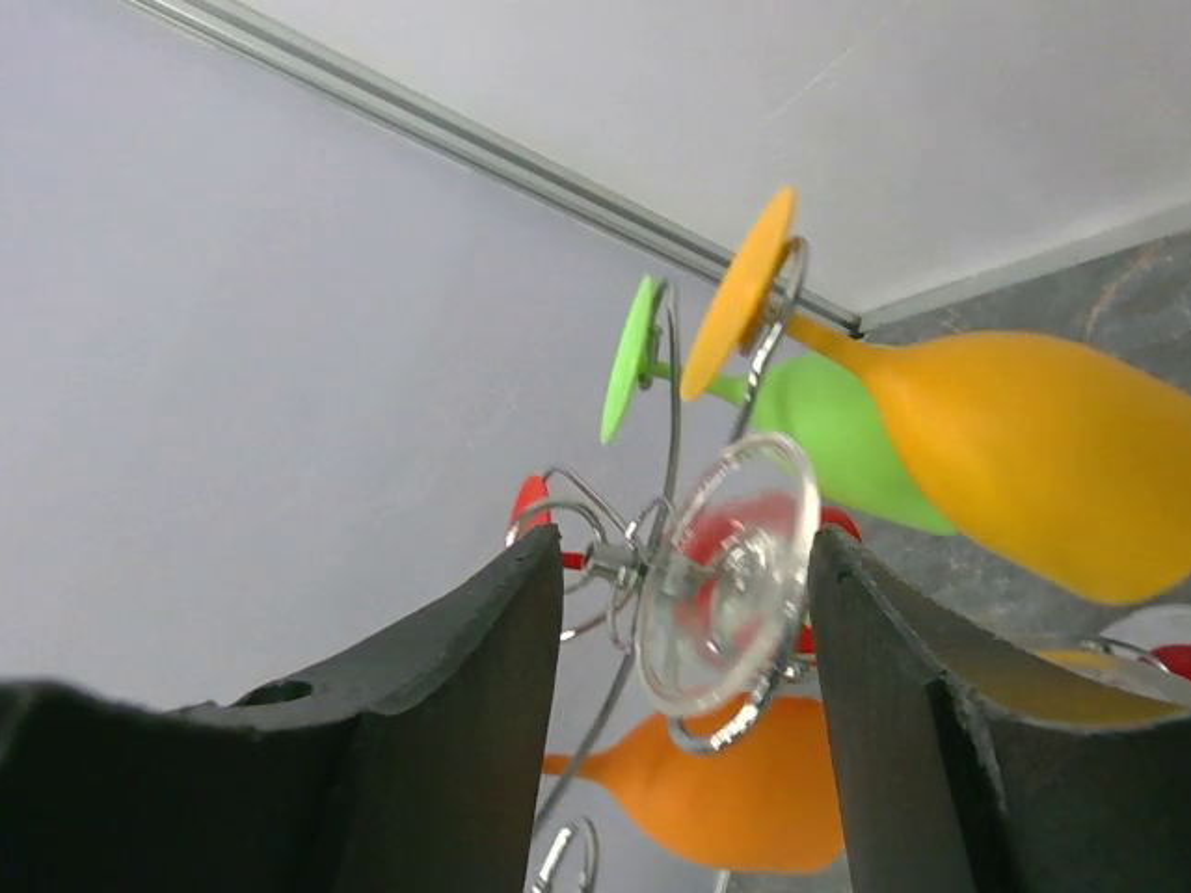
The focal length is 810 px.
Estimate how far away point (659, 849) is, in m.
0.784
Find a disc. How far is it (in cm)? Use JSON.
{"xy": [722, 609], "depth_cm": 19.0}
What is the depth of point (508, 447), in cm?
74.4
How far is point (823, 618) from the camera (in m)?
0.129
